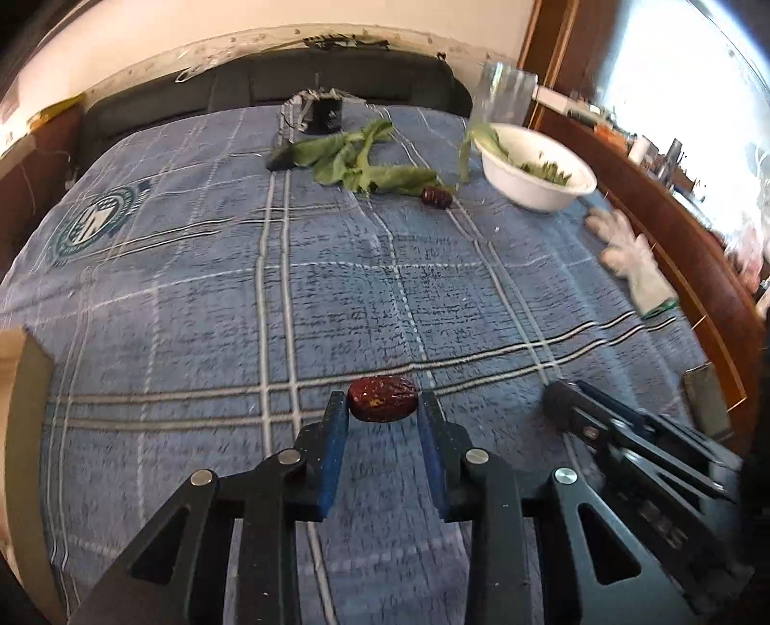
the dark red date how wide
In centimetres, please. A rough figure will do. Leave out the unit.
2

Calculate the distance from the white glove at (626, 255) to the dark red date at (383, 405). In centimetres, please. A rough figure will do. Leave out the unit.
29

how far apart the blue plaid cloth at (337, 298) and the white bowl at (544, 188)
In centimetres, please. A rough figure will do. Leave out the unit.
22

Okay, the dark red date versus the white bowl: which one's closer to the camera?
dark red date

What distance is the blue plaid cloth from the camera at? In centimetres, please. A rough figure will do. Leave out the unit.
17

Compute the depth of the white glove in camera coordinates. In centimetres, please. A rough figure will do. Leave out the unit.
22

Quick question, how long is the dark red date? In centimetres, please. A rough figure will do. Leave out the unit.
3

